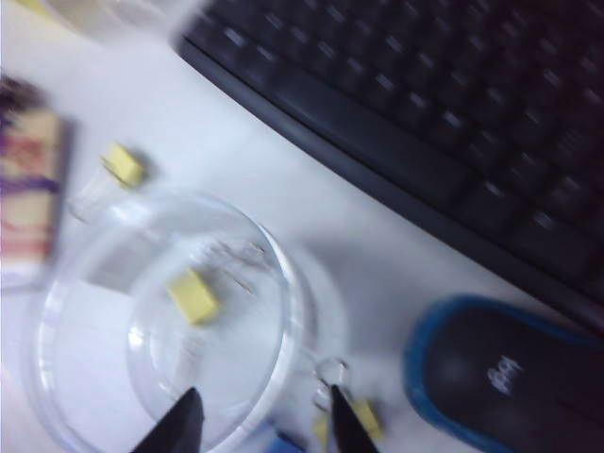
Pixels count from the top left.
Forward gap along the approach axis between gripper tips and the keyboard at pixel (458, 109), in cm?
14 cm
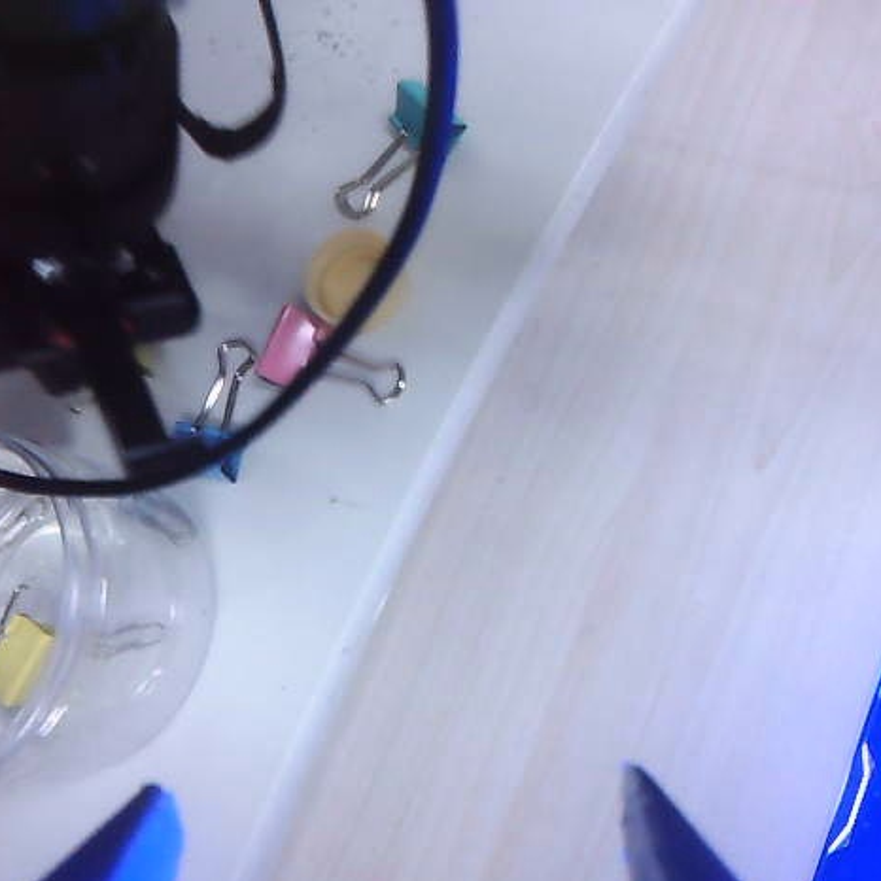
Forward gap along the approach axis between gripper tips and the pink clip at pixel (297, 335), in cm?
20 cm
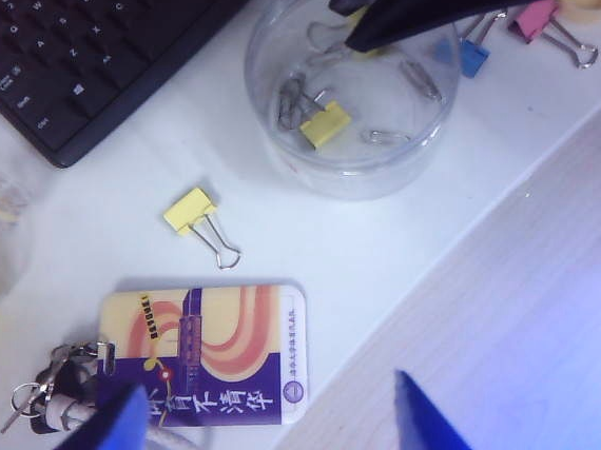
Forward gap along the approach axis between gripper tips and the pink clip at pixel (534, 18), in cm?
22 cm
